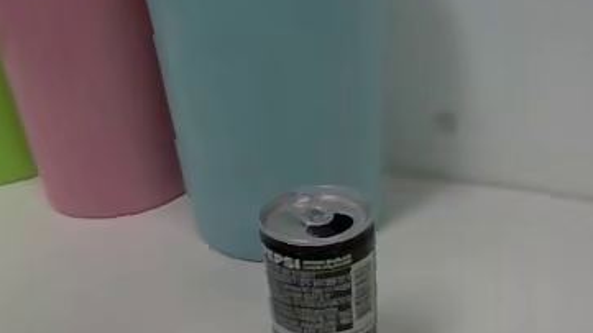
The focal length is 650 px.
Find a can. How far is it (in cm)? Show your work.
Location: (322, 297)
Opposite edges: (270, 302), (377, 299)
Apparent size = √((377 - 270)² + (302 - 299)²) = 107 px
True size ≈ 4.9 cm
Depth = focal length × true size / apparent size = 650 × 4.9 / 107 = 29.8 cm
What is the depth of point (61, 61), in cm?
47.2
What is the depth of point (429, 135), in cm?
50.4
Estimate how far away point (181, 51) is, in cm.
39.7
